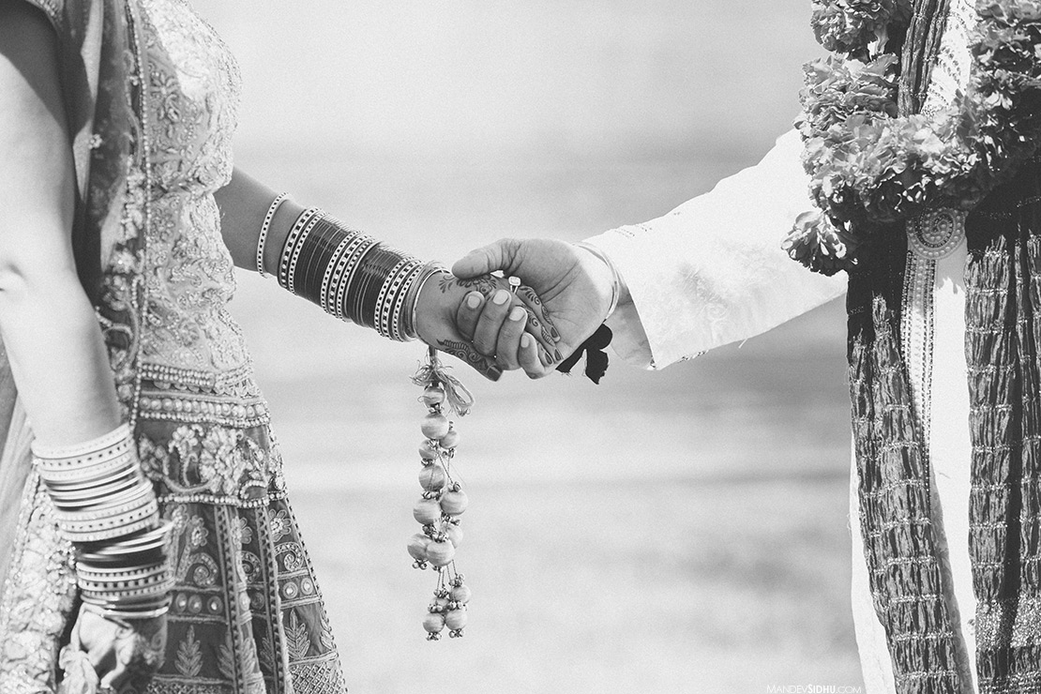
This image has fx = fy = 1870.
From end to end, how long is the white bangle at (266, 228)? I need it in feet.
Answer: Approx. 0.2 feet.
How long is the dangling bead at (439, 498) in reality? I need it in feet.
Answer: Approx. 0.8 feet.
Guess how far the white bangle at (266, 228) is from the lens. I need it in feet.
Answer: Approx. 4.8 feet.
